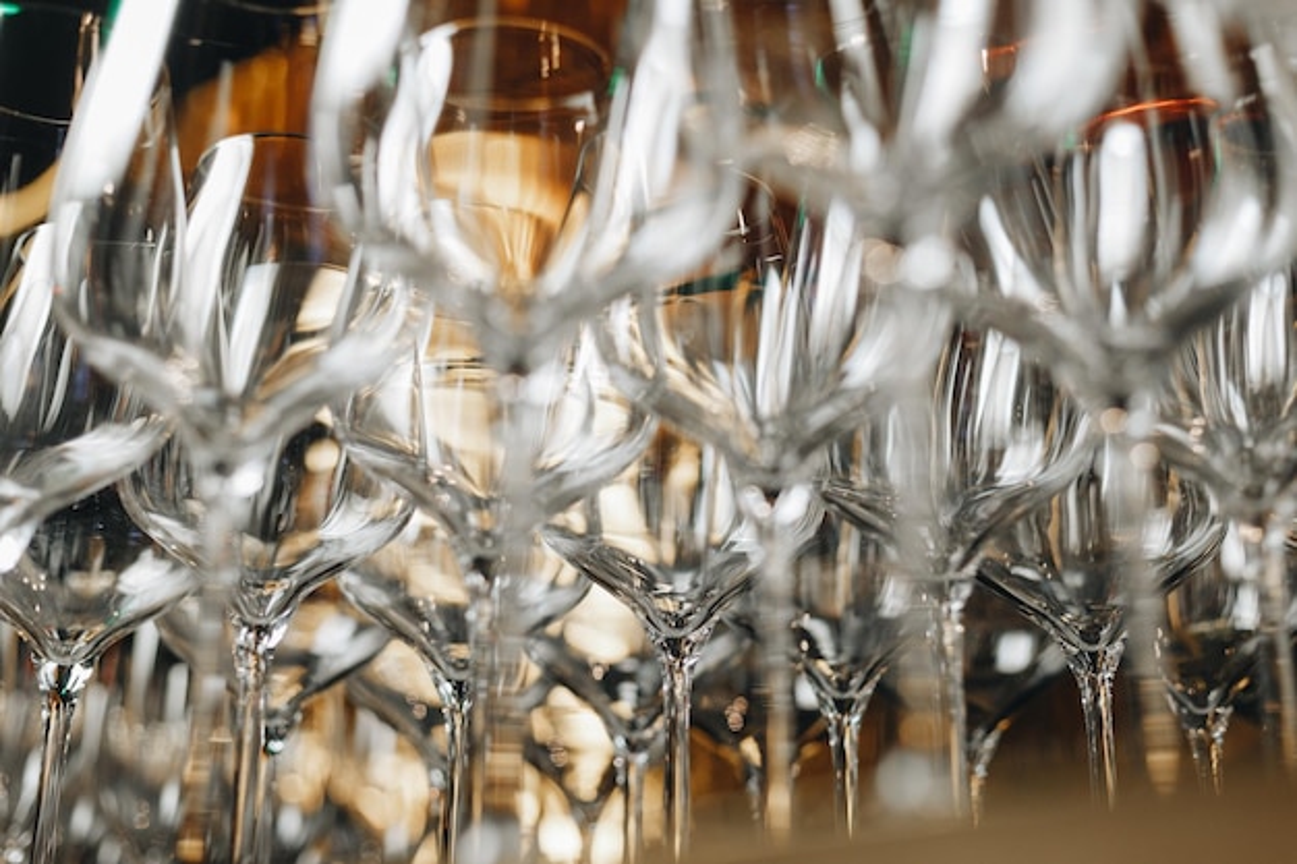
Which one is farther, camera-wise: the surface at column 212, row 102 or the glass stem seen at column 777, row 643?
surface at column 212, row 102
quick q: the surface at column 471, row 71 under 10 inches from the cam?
no
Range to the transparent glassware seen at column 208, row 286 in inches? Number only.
22.8
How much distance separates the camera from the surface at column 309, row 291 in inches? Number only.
23.0
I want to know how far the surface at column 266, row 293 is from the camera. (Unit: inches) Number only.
22.8
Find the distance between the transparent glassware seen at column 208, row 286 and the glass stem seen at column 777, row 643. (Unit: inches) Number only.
6.6
